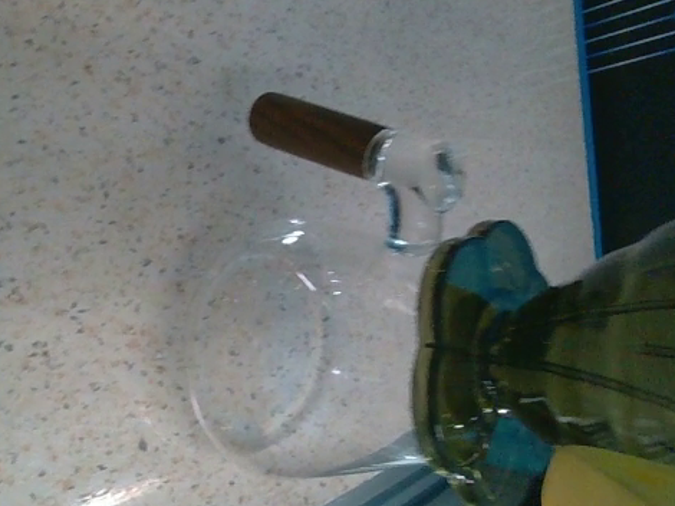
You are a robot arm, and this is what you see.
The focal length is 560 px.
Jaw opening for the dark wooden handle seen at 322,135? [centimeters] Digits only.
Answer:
1.9
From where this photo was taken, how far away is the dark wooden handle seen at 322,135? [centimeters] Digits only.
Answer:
20.5
